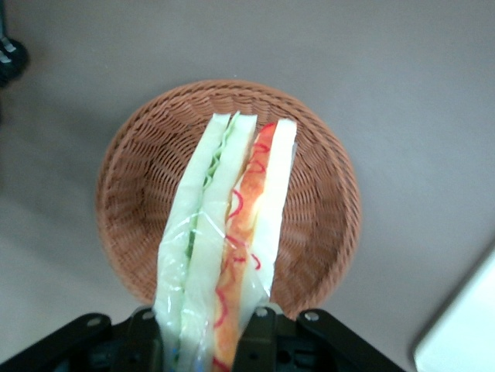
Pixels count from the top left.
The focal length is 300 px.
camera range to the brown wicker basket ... 356 millimetres
